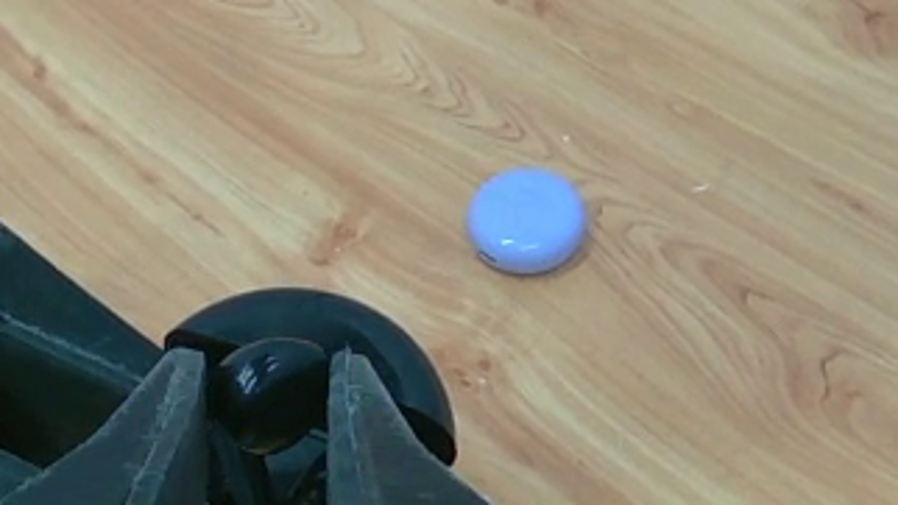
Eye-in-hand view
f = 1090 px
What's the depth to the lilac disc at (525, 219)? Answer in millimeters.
454 mm
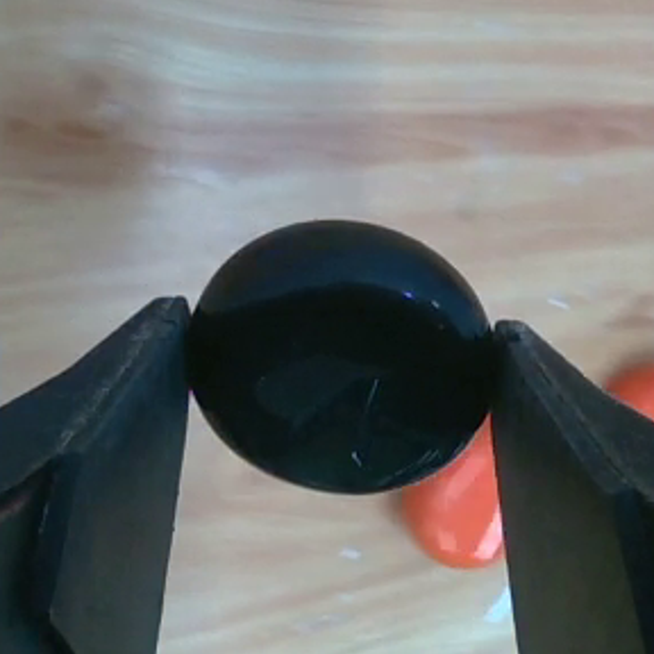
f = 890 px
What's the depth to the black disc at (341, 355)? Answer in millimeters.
129 mm
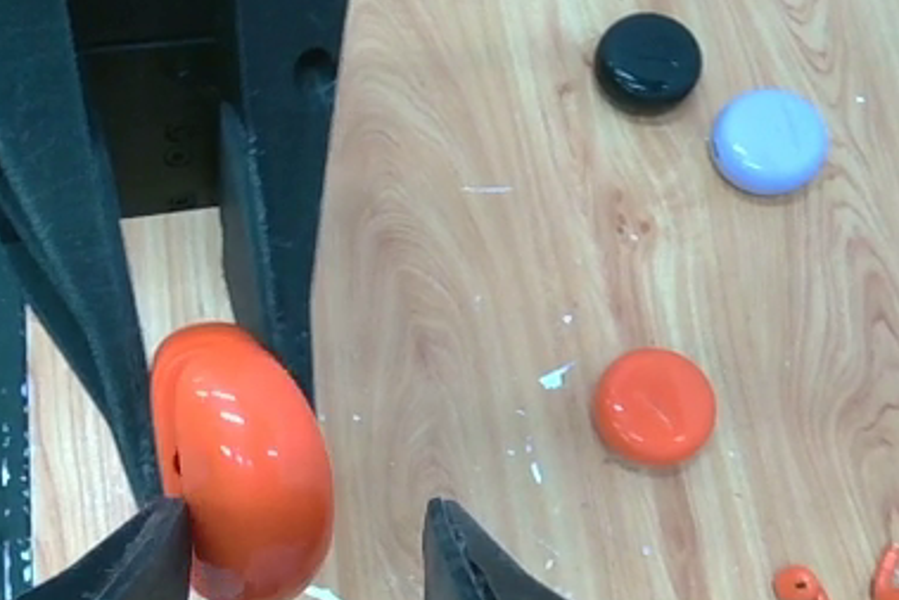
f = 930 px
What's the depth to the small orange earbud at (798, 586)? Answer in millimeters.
366 mm
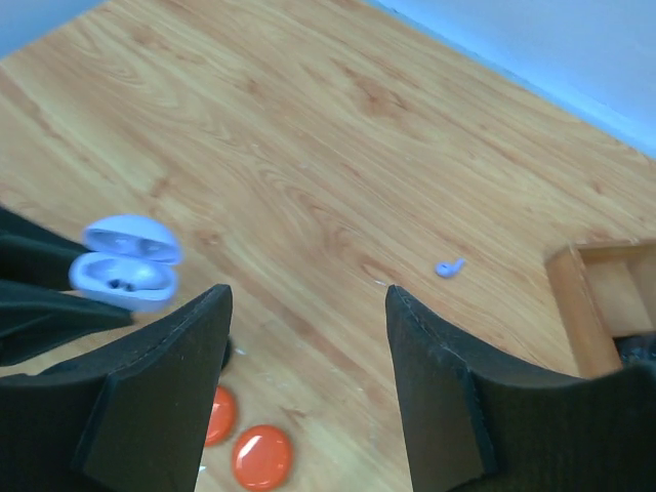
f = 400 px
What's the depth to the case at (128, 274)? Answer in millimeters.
198 mm
